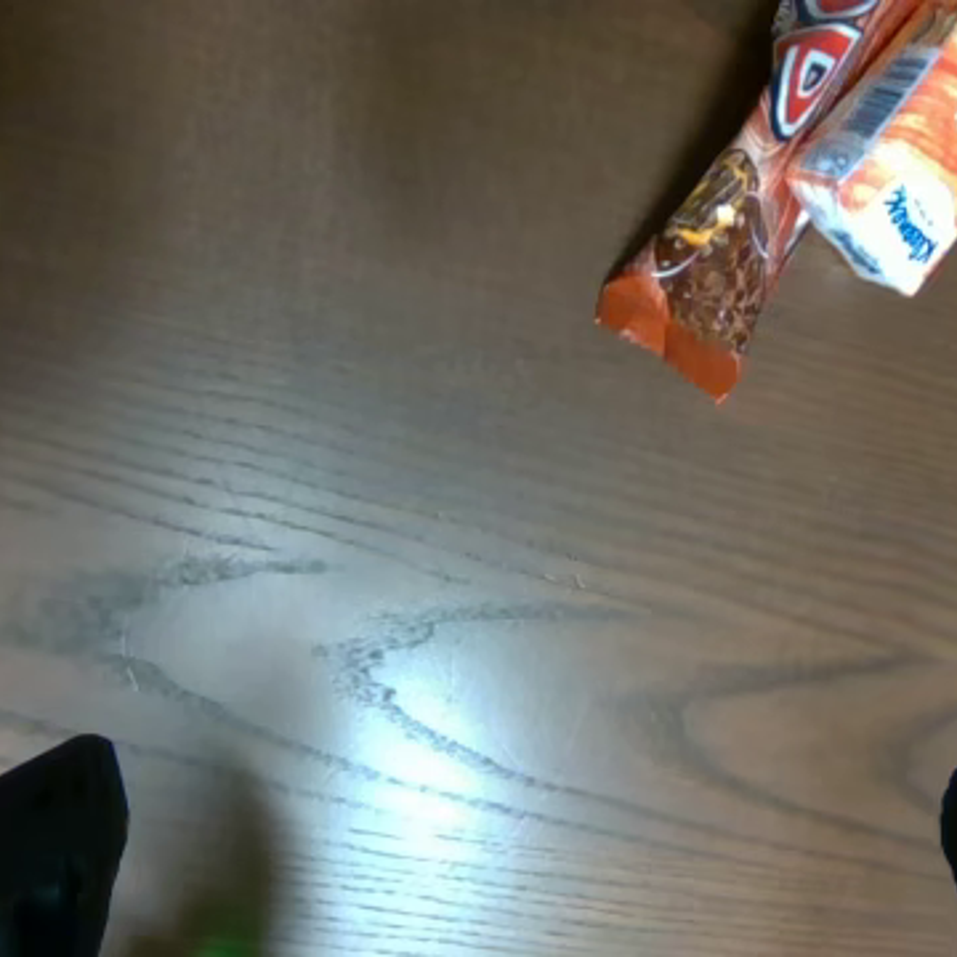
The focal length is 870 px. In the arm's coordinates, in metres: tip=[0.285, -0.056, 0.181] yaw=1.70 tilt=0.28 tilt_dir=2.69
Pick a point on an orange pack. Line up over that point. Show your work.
Orange pack: pixel (929, 134)
Going straight down, the gripper lands at: (434, 456)
Offset right in the image ~ 0.132 m
Offset up in the image ~ 0.096 m
Image right, in the arm's axes = (cos(yaw), sin(yaw)) = (cos(1.70), sin(1.70)) = (-0.129, 0.992)
Image up, in the arm's axes = (-sin(yaw), cos(yaw)) = (-0.992, -0.129)
Move = offset right * image right + offset up * image up = 0.132 * (-0.129, 0.992) + 0.096 * (-0.992, -0.129) = (-0.112, 0.119) m
Goal = tip + move = (0.285, -0.056) + (-0.112, 0.119) = (0.173, 0.063) m
Length of the move = sqrt((-0.112)**2 + 0.119**2) = 0.163 m
Lined up before the move (within 0.02 m)? 0.163 >= 0.02, so no
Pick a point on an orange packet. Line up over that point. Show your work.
Orange packet: pixel (687, 293)
Going straight down, the gripper lands at: (434, 456)
Offset right in the image ~ 0.071 m
Offset up in the image ~ 0.052 m
Image right, in the arm's axes = (cos(yaw), sin(yaw)) = (cos(1.70), sin(1.70)) = (-0.129, 0.992)
Image up, in the arm's axes = (-sin(yaw), cos(yaw)) = (-0.992, -0.129)
Move = offset right * image right + offset up * image up = 0.071 * (-0.129, 0.992) + 0.052 * (-0.992, -0.129) = (-0.061, 0.064) m
Goal = tip + move = (0.285, -0.056) + (-0.061, 0.064) = (0.224, 0.008) m
Length of the move = sqrt((-0.061)**2 + 0.064**2) = 0.088 m
Lined up before the move (within 0.02 m)? 0.088 >= 0.02, so no
